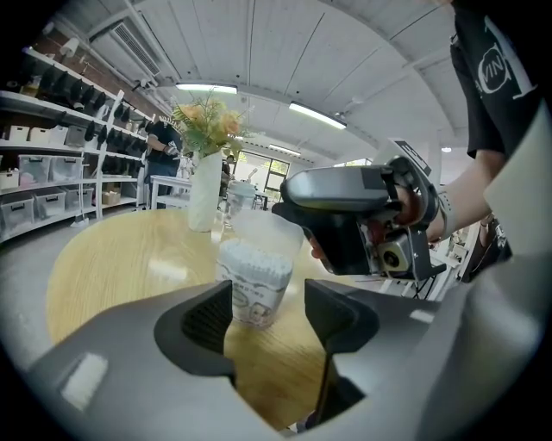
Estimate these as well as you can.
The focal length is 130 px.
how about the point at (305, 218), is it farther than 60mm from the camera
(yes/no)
Yes

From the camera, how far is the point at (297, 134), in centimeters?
377cm

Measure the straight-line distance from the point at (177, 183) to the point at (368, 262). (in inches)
60in

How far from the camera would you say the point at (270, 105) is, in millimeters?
2538mm

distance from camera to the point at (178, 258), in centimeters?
18cm

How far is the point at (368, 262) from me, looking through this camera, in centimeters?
10cm

